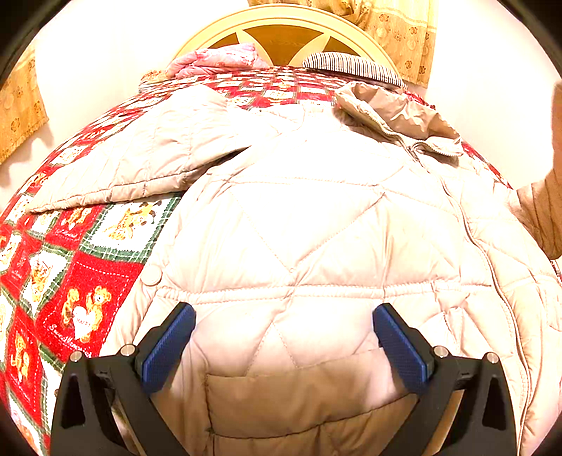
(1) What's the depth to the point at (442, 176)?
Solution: approximately 194 millimetres
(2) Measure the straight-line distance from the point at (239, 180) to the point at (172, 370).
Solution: approximately 123 millimetres
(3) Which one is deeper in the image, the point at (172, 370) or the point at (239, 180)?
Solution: the point at (239, 180)
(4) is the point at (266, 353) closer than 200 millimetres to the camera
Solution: yes
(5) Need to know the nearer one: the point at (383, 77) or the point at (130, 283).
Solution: the point at (130, 283)
